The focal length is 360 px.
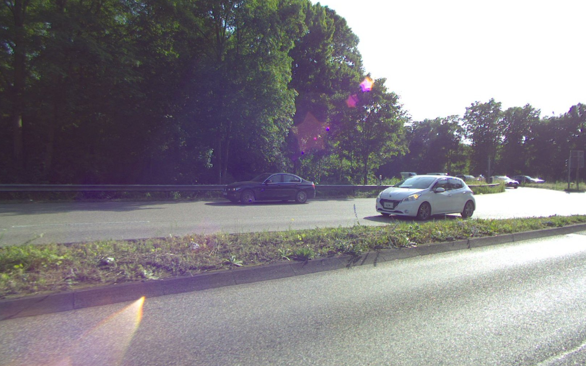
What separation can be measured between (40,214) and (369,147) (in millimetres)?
21706

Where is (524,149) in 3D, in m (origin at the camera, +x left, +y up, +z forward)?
(-44.06, 6.25, 69.97)

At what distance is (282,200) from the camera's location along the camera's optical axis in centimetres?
1715

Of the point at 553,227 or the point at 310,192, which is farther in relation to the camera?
the point at 310,192

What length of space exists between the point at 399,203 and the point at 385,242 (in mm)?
5449

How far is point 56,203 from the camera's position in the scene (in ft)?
42.3

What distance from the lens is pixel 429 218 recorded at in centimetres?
966

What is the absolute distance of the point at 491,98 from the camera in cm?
7114

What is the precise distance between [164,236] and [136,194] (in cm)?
1225

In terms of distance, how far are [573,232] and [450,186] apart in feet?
11.1

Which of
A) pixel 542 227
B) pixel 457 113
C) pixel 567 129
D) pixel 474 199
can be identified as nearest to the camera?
pixel 542 227

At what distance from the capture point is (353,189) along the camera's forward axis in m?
23.6

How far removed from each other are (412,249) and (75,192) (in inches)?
579

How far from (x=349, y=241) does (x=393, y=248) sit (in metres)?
0.93

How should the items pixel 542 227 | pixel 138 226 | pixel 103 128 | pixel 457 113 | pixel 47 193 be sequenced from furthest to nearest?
pixel 457 113 > pixel 103 128 > pixel 47 193 > pixel 542 227 > pixel 138 226

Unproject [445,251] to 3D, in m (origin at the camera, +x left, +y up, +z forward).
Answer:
(-3.07, -1.33, 7.38)

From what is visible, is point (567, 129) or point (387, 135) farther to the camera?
point (567, 129)

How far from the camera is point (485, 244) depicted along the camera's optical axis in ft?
26.6

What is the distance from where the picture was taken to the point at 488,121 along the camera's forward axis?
225 feet

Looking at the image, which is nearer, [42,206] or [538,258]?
[538,258]

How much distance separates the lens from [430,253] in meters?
7.13

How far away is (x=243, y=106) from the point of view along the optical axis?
59.4 feet

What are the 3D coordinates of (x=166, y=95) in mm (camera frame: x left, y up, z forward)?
(6811, 4518, 18605)
